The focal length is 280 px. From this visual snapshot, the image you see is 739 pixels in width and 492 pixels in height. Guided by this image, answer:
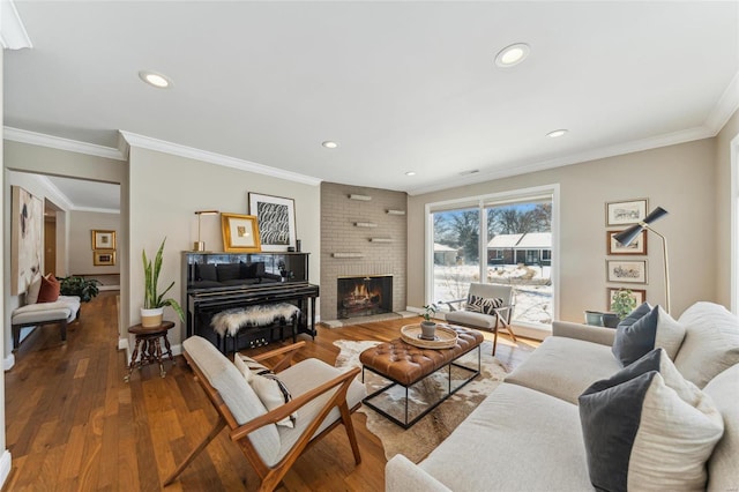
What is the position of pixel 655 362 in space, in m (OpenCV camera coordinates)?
(1.10, 0.45, 1.06)

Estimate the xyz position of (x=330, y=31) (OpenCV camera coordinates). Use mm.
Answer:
(-215, -1192, 1539)

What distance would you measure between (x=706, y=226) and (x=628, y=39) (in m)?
2.46

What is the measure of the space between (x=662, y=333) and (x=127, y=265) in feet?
16.3

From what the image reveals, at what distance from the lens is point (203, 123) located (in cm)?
264

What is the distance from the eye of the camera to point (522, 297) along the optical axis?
4184 millimetres

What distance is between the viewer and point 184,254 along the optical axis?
325 cm

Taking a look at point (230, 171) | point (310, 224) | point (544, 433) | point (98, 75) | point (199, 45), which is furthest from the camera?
point (310, 224)

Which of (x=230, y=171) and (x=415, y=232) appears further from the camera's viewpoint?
(x=415, y=232)

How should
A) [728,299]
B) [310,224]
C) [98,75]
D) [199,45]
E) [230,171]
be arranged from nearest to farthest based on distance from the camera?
[199,45] → [98,75] → [728,299] → [230,171] → [310,224]

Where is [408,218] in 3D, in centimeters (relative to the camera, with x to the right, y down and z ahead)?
(82, -57, 586)

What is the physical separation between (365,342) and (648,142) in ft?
13.3

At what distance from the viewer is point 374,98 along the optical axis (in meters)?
2.20

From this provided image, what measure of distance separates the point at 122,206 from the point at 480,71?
4225 mm

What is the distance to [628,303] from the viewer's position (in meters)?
2.95

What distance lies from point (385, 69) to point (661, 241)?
11.5ft

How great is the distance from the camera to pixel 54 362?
306 cm

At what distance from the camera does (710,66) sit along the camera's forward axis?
182 cm

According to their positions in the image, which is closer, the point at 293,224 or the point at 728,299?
the point at 728,299

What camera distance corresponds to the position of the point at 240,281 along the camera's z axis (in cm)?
360

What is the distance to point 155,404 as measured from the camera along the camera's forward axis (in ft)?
7.42

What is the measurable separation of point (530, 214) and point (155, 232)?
4.95 m

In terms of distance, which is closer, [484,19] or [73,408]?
[484,19]
